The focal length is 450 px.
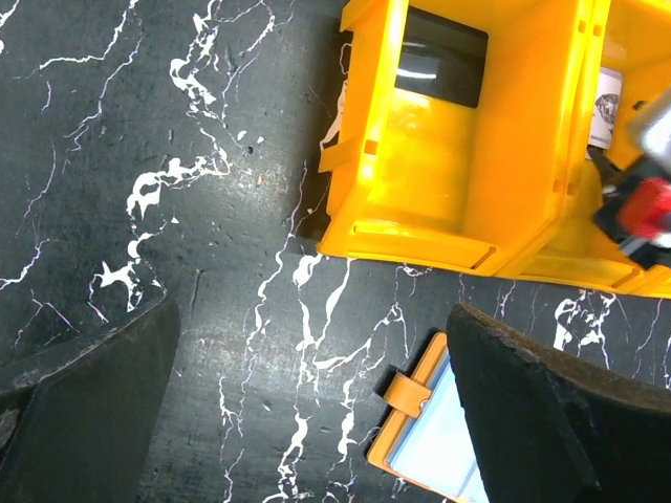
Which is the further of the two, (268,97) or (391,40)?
(268,97)

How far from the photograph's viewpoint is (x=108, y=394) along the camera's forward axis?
9.8 cm

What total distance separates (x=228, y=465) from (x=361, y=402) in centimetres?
9.6

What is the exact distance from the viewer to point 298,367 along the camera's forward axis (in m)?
0.295

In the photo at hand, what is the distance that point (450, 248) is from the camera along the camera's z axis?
0.275m

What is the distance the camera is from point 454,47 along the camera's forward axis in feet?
1.023

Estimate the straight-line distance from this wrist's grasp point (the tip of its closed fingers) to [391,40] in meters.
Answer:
0.141

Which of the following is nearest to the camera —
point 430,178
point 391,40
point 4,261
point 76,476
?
point 76,476

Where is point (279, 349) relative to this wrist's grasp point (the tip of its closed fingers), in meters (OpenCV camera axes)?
(-0.028, 0.044, 0.141)

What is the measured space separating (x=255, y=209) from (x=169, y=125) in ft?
0.227

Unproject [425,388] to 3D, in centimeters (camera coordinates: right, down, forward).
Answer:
(6.1, 9.4, 31.1)

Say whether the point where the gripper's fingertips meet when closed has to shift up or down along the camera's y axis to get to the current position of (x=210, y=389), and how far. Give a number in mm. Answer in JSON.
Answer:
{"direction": "down", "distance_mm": 66}

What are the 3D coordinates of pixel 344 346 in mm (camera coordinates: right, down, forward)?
(6, 64, 304)

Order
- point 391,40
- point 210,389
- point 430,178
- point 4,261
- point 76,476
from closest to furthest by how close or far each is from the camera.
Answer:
point 76,476
point 391,40
point 4,261
point 210,389
point 430,178

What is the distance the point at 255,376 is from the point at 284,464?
0.065 m

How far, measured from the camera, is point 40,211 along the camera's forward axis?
0.788 ft

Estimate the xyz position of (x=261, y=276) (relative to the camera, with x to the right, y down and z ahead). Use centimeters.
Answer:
(-4.6, 1.5, 28.3)

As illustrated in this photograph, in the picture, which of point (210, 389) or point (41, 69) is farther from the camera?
point (210, 389)

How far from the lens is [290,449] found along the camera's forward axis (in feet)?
0.976

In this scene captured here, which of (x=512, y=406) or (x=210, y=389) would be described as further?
(x=210, y=389)

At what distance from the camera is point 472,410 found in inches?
4.93

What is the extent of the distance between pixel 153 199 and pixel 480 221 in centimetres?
20.7

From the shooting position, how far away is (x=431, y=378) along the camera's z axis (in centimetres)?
31.5

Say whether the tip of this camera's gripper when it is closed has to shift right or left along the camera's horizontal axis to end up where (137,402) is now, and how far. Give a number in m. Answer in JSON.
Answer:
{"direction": "left", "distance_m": 0.043}

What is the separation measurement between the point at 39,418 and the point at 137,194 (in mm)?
203

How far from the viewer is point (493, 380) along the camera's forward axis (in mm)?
111

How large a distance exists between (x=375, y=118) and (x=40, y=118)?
180 millimetres
